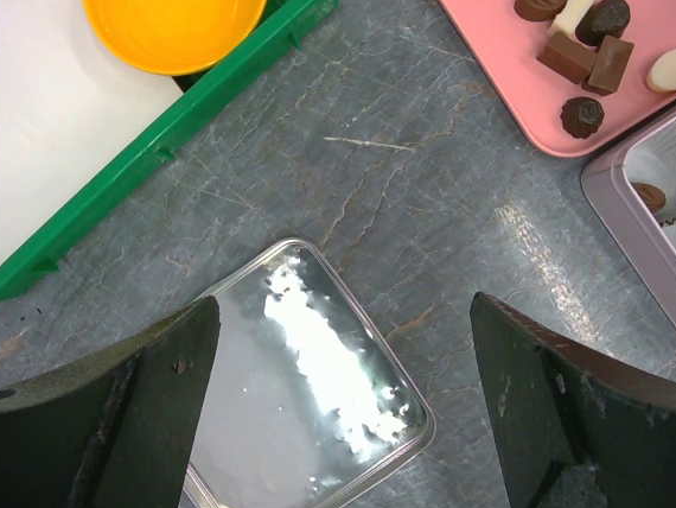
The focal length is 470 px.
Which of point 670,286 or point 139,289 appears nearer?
point 670,286

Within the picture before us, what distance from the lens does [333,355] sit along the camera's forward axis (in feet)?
1.147

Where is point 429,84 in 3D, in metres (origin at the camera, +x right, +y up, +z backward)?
(0.068, 0.126, -0.341)

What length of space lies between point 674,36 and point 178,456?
0.406m

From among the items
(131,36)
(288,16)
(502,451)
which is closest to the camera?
(502,451)

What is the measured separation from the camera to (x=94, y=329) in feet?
1.201

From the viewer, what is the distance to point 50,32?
0.350 metres

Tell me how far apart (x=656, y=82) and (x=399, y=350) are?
26.1 cm

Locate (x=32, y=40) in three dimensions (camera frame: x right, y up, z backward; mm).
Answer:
(-231, 161, -351)

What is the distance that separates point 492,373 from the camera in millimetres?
125

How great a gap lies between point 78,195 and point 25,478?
0.901 feet

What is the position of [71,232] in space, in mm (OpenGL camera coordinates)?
(-185, 15, -325)

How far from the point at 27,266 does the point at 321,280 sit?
19.7cm

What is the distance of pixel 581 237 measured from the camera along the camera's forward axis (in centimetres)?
33.4

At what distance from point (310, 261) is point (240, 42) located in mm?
156

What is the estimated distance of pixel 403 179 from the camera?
1.129 ft

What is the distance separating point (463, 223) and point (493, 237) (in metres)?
0.025

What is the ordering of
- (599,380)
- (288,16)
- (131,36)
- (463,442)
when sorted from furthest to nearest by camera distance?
(463,442) → (131,36) → (288,16) → (599,380)

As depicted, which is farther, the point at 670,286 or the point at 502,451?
the point at 670,286

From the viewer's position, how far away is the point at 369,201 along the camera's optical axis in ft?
1.137

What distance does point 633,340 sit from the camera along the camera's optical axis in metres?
0.333

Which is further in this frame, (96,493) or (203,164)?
(203,164)

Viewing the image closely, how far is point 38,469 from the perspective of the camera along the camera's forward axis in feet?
0.213
